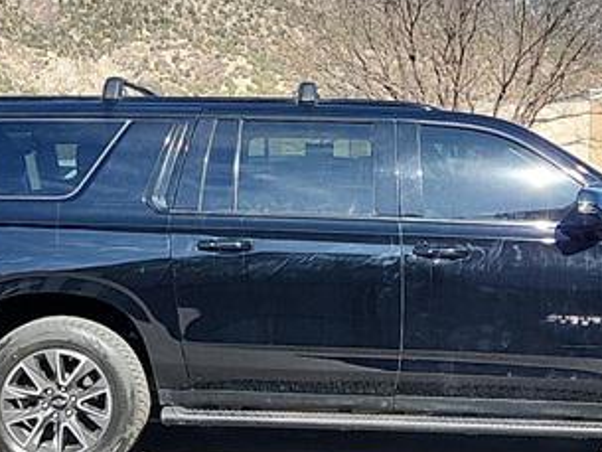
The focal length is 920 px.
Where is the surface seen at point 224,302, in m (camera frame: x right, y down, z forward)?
(-0.39, 0.40, 4.69)

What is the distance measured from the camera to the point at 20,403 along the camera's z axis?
481cm

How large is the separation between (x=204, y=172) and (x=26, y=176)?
96 cm

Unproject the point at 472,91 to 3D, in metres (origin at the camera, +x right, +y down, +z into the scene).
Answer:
(4.03, -3.13, 21.52)

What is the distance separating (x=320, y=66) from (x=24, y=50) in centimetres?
4695

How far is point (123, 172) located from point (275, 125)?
83 cm

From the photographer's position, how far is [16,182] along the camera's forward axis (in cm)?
495

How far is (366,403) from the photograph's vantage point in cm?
470

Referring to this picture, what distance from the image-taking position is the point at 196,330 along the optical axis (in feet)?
15.5

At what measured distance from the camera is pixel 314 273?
463 cm

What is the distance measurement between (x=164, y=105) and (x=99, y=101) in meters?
0.36

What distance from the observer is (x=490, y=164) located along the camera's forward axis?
4.71 metres

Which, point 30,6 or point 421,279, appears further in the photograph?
point 30,6

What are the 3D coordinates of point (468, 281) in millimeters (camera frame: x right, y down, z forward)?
(843, 278, 4555)

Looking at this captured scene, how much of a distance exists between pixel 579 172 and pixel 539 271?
58 centimetres

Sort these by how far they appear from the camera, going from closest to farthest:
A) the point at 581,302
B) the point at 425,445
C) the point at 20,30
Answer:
the point at 581,302, the point at 425,445, the point at 20,30

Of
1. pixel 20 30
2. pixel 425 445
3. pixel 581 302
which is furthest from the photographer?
pixel 20 30

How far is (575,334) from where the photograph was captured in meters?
4.53

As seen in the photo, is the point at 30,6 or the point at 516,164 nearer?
the point at 516,164

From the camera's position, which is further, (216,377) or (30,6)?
(30,6)

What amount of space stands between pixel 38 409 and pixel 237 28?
6697 cm

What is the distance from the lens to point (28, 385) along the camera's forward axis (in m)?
4.82

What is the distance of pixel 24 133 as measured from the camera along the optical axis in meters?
5.04
